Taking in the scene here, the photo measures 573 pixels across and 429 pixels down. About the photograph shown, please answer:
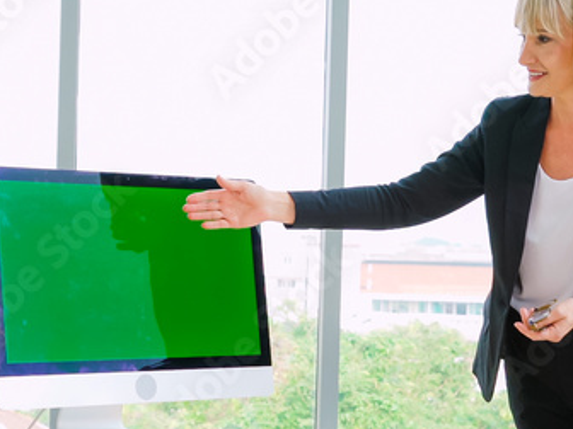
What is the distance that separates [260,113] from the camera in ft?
12.6

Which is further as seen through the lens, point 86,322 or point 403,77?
point 403,77

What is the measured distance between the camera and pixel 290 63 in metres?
3.85

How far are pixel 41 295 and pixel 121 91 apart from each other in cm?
176

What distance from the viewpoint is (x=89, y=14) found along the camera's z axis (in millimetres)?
3834

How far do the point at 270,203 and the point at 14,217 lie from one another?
0.53 metres

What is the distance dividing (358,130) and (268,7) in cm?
48

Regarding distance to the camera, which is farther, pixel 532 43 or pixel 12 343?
pixel 532 43

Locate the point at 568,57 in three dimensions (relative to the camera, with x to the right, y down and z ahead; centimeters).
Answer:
(62, -34, 256)

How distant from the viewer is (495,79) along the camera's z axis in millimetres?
3862

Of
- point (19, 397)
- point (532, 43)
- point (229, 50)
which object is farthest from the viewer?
point (229, 50)

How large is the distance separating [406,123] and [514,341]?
1.42 metres

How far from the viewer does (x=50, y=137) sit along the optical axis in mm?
3832

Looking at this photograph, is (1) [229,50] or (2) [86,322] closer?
(2) [86,322]

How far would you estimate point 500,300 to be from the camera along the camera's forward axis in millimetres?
2589

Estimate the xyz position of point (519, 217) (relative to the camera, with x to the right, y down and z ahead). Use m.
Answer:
(0.51, 0.01, 2.58)

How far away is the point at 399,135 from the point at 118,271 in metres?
1.80

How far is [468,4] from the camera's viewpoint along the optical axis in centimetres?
387

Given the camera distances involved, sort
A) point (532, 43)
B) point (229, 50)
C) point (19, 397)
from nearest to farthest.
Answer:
point (19, 397)
point (532, 43)
point (229, 50)

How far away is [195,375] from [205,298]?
0.49ft

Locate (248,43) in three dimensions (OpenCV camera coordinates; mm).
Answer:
(-117, -543, 3827)

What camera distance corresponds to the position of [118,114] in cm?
383

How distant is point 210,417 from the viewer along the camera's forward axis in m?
3.87
